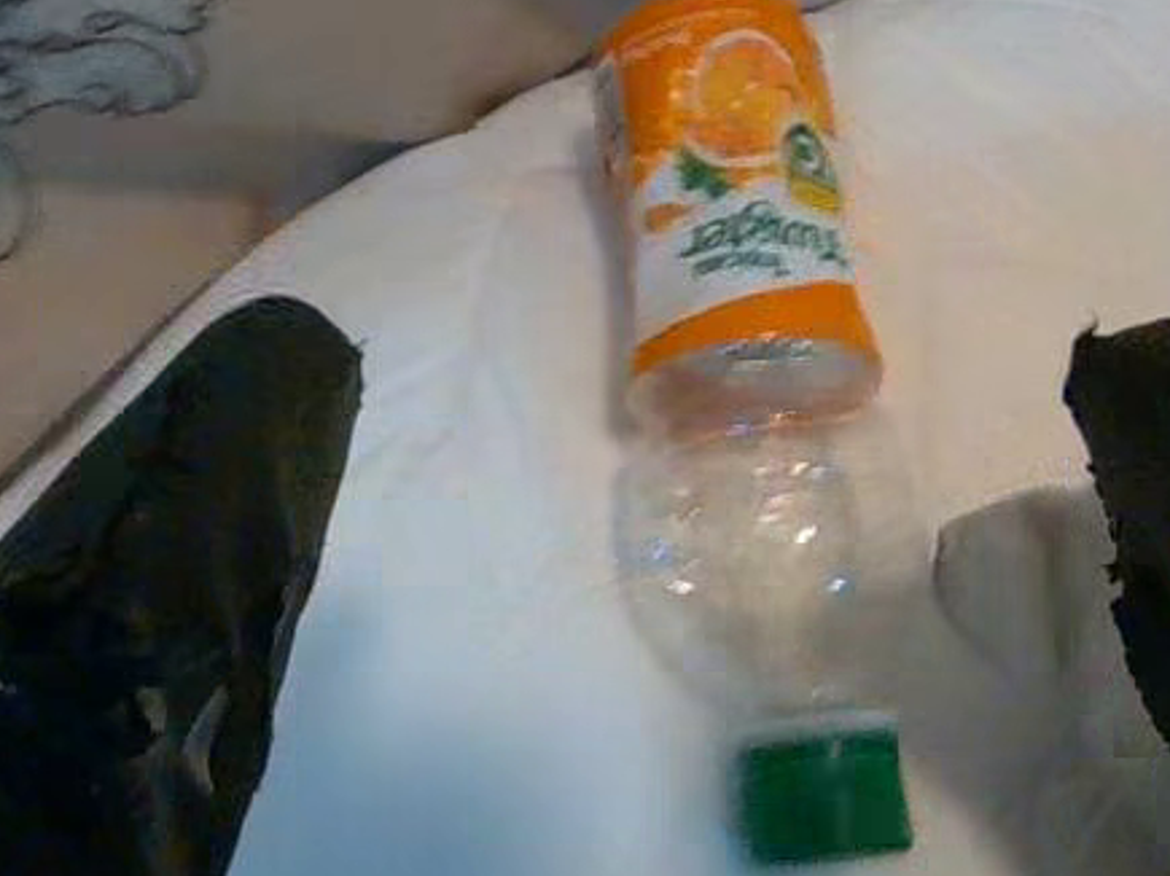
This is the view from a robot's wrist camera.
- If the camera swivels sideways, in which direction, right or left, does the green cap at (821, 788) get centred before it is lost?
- right
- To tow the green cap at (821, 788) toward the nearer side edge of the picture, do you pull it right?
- yes
